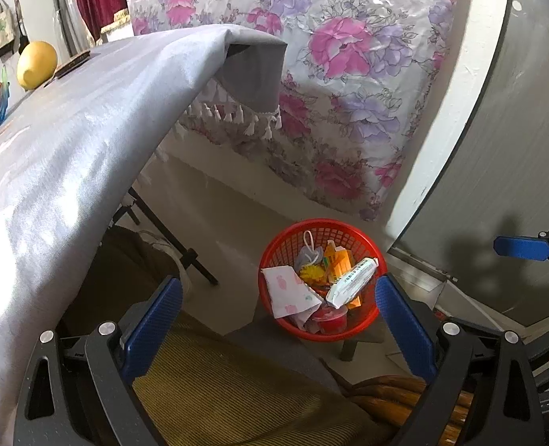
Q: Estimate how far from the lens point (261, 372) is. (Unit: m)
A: 0.174 m
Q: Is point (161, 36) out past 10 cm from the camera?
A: Yes
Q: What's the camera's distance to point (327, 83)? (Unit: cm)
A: 35.5 cm
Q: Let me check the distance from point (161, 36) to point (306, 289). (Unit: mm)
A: 445 mm
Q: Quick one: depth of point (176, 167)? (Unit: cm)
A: 115.8 cm
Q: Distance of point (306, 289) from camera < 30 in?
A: Yes
